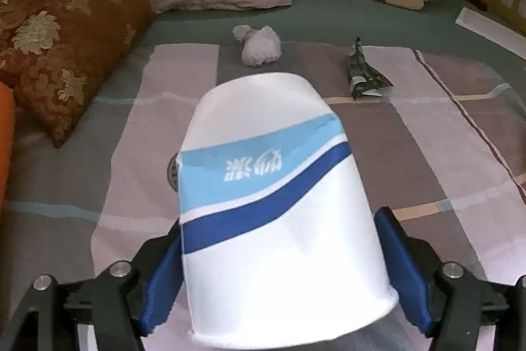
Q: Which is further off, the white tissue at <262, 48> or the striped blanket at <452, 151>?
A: The white tissue.
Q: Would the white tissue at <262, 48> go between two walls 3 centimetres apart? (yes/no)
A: No.
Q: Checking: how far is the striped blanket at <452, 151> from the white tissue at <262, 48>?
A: Roughly 33.8 centimetres.
